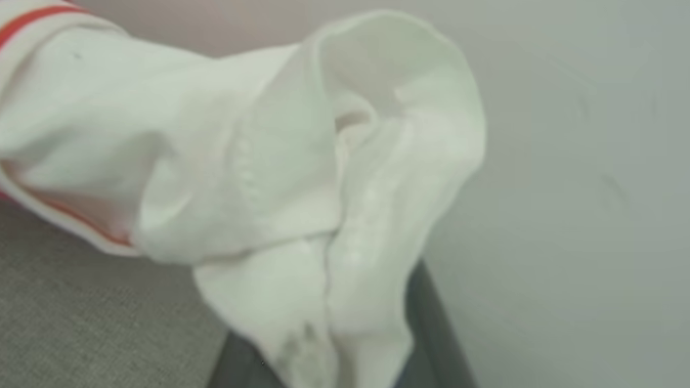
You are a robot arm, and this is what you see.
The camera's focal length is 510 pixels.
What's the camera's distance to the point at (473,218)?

36.0 cm

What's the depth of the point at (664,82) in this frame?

26.0 cm

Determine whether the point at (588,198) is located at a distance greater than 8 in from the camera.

yes

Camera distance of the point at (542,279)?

38.2 cm

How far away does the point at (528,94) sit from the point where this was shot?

28.6 cm

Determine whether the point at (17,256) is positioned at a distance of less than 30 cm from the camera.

yes

